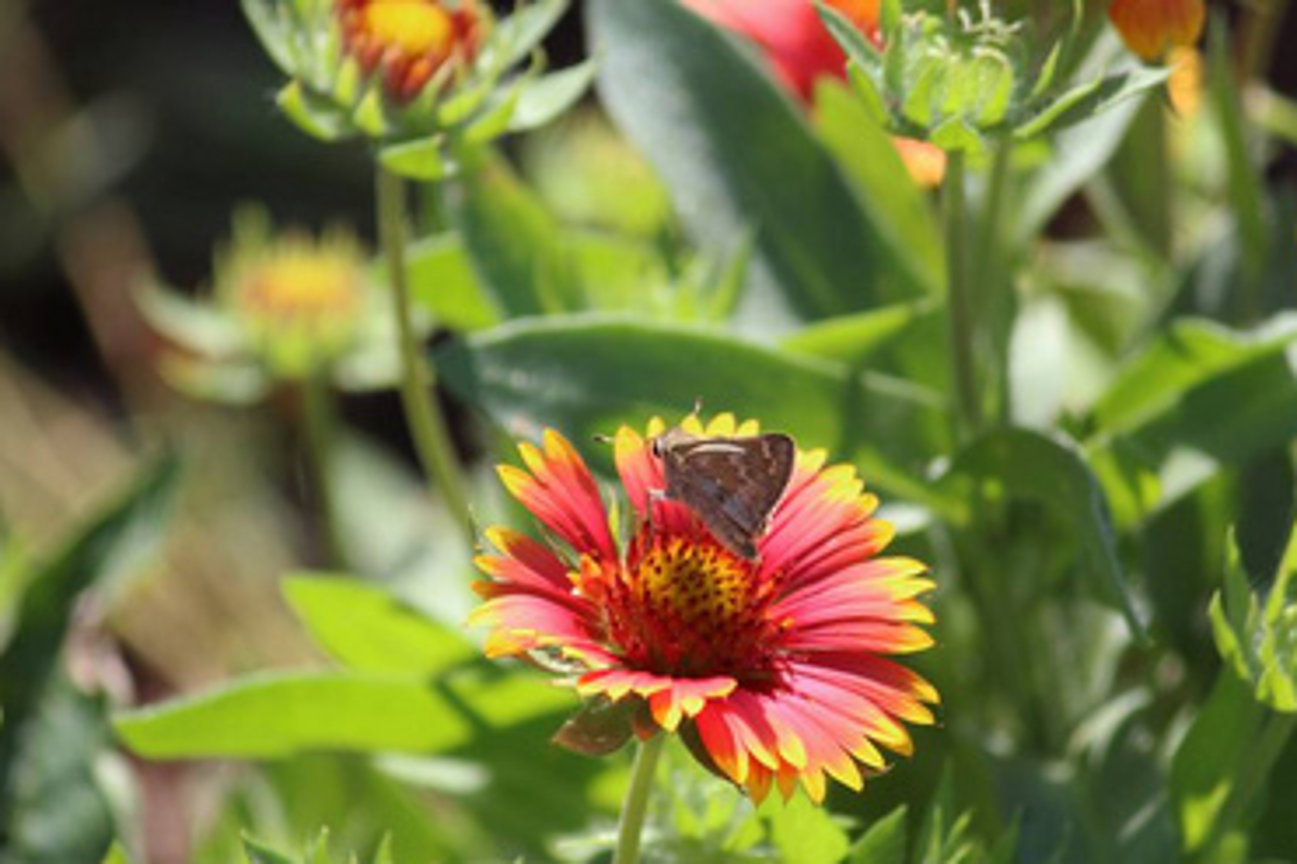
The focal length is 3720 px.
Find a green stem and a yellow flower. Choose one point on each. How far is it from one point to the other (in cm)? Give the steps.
Green stem: at (417, 362), depth ≈ 58.6 cm
Yellow flower: at (295, 295), depth ≈ 69.9 cm
Gap across the image ≈ 3.5 cm
Depth gap = 69.9 − 58.6 = 11.3 cm
Straight-line distance = √(gap across the image² + depth gap²) = √(3.5² + 11.3²) = 11.8 cm
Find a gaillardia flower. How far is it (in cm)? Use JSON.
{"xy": [718, 613], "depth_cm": 48.2}
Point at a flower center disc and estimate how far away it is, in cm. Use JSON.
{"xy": [690, 606], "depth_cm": 48.0}
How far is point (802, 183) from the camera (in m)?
0.619
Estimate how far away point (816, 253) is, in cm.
61.8
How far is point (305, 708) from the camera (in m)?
0.581
